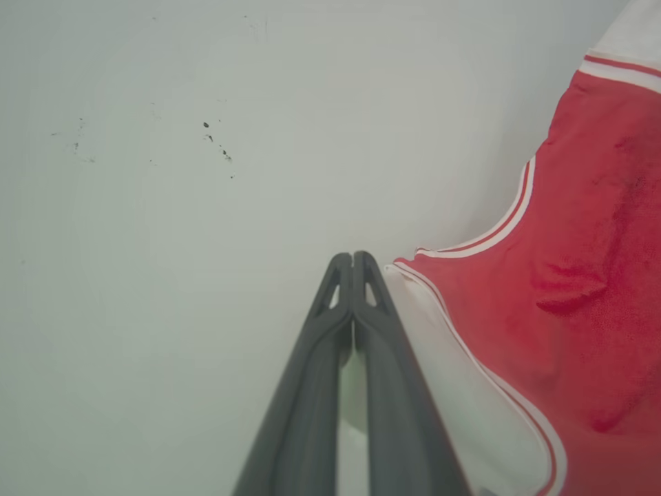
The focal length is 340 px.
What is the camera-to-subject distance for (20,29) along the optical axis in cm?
26.5

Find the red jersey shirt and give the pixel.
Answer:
(653, 275)

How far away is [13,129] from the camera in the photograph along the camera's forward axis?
28.4cm

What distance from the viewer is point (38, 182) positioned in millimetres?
296

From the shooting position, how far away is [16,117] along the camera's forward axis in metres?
0.282

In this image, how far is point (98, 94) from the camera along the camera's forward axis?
0.287m

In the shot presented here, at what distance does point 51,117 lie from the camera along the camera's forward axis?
0.285m

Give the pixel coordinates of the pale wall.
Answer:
(137, 207)

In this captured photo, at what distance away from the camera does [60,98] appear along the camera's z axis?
0.282 metres

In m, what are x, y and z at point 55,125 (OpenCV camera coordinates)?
(-0.224, -0.100, 0.287)

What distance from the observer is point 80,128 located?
28.9cm

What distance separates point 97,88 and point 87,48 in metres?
0.031

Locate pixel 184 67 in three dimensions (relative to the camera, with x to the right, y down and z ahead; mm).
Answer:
(-126, -156, 298)

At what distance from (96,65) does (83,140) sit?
0.200 ft
